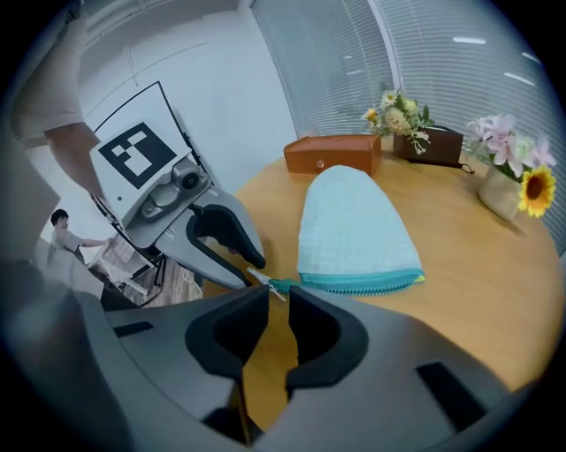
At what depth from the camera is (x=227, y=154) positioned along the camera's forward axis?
1382 mm

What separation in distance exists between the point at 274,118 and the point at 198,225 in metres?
1.722

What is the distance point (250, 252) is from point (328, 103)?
1247 mm

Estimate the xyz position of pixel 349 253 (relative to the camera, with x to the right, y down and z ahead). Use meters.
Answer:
(0.075, 0.034, 0.136)

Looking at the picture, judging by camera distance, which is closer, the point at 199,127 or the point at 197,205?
the point at 197,205

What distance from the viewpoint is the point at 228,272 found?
120mm

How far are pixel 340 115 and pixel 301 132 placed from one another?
0.586 meters

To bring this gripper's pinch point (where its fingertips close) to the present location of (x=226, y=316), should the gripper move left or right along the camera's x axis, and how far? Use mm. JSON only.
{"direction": "left", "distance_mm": 21}

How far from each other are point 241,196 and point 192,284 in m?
1.285

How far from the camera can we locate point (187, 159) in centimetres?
10.6

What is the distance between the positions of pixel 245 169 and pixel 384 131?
5.051ft

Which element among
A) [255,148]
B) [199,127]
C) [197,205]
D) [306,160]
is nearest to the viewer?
[197,205]

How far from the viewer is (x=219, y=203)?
0.147 meters

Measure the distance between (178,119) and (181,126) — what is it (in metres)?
0.089

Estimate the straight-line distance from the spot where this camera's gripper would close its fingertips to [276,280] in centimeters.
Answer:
4.9

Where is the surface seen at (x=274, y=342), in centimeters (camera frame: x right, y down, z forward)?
(-0.7, 12.2, 10.9)

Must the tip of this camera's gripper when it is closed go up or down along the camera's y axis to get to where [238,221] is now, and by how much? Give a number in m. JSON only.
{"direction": "up", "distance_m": 0.056}

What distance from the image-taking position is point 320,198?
0.187 meters

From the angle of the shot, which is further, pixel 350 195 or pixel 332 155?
pixel 332 155

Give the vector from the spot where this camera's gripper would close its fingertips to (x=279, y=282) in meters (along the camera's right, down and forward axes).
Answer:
(0.005, 0.016, 0.042)

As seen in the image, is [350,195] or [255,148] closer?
[350,195]

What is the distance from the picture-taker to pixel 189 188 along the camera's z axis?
114 millimetres

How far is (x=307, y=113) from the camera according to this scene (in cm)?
105.6

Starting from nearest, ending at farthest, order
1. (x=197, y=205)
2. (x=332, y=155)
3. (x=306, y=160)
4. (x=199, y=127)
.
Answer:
(x=197, y=205)
(x=332, y=155)
(x=306, y=160)
(x=199, y=127)

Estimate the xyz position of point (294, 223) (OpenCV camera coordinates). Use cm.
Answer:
(2.4, 0.1, 23.2)

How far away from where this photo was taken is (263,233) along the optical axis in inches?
9.34

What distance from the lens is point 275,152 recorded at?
157.6 cm
